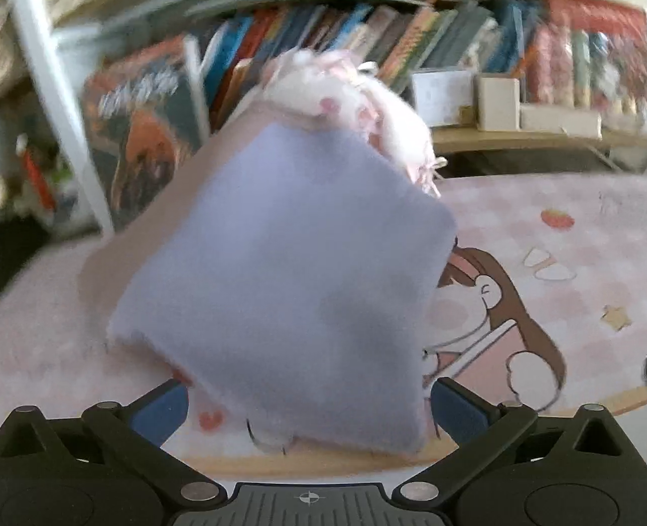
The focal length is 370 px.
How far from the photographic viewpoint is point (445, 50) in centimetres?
41.6

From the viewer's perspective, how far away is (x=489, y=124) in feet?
1.394

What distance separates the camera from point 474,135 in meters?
0.430

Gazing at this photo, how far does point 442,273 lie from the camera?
290 millimetres

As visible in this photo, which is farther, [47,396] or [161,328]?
[47,396]

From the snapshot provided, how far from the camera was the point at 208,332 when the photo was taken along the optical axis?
0.196 metres

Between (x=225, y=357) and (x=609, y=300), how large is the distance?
0.914 feet

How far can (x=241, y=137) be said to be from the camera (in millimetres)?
306

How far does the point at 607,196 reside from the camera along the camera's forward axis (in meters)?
0.344

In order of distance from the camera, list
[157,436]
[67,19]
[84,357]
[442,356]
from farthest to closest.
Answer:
[67,19]
[84,357]
[442,356]
[157,436]

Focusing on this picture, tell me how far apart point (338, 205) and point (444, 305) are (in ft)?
0.361

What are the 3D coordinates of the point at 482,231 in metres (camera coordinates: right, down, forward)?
(0.148, -0.031, 0.327)

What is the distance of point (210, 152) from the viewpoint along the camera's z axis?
0.302 meters

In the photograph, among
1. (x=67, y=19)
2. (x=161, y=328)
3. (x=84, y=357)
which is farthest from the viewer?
(x=67, y=19)

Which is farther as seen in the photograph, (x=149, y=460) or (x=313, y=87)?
(x=313, y=87)

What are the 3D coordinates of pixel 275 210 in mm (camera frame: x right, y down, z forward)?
(-35, -39, 271)

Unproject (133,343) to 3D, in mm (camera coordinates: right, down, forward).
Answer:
(-114, 47, 200)

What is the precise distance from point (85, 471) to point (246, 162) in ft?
0.857

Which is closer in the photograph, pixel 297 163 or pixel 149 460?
pixel 149 460

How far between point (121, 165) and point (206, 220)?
0.264 metres

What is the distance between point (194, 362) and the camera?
192mm

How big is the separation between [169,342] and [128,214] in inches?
12.60

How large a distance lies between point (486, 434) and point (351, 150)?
0.912 feet
